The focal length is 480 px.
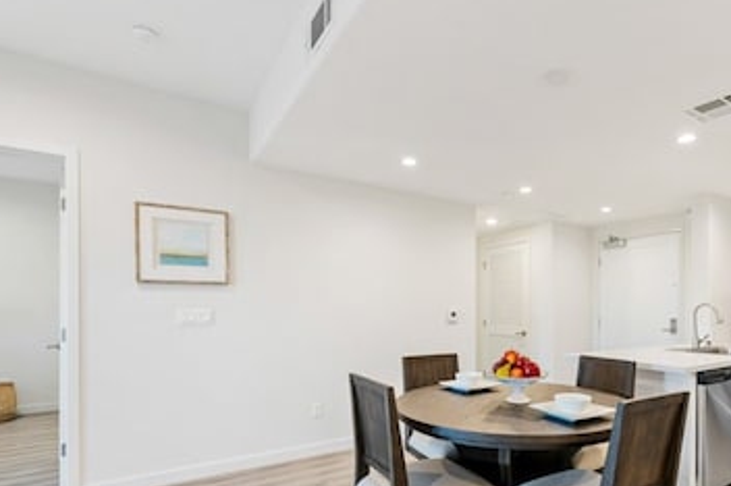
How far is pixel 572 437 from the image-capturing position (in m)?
1.52

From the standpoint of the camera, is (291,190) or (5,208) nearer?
(291,190)

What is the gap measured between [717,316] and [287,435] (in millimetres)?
3893

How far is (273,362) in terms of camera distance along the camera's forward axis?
12.7 feet

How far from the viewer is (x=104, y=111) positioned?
3.63m

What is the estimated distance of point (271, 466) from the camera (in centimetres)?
365

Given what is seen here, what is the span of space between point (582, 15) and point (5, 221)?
654 centimetres

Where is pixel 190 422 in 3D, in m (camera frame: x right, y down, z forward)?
(-1.18, 1.30, 3.54)

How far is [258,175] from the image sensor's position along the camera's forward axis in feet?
13.1

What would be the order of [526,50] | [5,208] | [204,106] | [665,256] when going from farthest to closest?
[5,208] > [665,256] > [204,106] > [526,50]

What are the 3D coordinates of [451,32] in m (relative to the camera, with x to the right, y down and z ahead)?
(0.38, -0.82, 2.00)

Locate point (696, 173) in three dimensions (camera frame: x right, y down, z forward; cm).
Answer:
(260, -55, 338)

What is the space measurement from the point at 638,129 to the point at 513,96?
91cm

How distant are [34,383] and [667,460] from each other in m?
6.76

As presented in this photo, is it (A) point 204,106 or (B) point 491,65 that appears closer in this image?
(B) point 491,65

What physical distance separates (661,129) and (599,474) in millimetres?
2078

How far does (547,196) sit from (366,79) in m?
2.54

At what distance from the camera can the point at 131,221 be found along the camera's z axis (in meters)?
3.59

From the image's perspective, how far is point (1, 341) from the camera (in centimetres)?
616

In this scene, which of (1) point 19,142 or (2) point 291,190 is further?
(2) point 291,190

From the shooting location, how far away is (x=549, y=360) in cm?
516

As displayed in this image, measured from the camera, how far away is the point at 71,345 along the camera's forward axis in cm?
334

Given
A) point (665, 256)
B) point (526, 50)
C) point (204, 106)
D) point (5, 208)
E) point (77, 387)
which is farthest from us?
point (5, 208)
